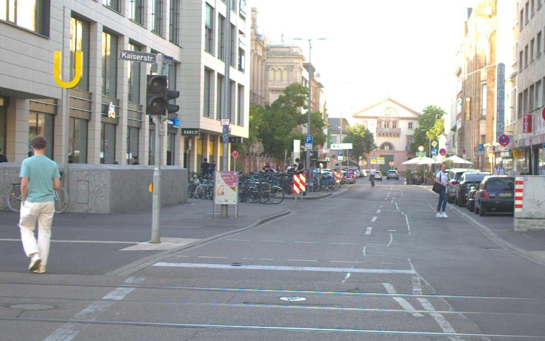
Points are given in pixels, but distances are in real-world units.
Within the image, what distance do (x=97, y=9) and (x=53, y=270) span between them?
36794mm

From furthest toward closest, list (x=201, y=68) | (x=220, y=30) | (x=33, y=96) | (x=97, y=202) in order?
(x=220, y=30), (x=201, y=68), (x=33, y=96), (x=97, y=202)

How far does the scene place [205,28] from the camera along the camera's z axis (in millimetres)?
71774

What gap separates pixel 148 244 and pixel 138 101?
3768cm

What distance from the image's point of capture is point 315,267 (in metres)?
17.4

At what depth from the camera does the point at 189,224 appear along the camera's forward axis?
2829cm

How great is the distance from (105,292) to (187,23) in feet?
194

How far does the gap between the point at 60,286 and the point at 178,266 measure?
2959 millimetres

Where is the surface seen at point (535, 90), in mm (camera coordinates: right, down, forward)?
(17882, -5380, 73726)

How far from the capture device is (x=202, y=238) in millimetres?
23129

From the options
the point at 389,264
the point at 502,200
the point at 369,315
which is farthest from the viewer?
the point at 502,200

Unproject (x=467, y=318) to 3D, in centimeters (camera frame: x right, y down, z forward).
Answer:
(216, 163, 1198)

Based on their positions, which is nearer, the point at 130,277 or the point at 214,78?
the point at 130,277

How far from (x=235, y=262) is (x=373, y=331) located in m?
7.04

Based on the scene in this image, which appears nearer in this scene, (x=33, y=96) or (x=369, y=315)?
(x=369, y=315)

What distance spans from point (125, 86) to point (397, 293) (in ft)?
146

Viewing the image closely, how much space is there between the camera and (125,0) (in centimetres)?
5712

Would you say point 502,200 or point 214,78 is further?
point 214,78

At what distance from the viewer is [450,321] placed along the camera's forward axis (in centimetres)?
1188

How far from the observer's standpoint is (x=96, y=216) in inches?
1161

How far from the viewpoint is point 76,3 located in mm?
46970

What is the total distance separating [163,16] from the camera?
62.6 metres

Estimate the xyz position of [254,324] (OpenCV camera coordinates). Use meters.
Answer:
(-0.18, 1.55, 11.00)
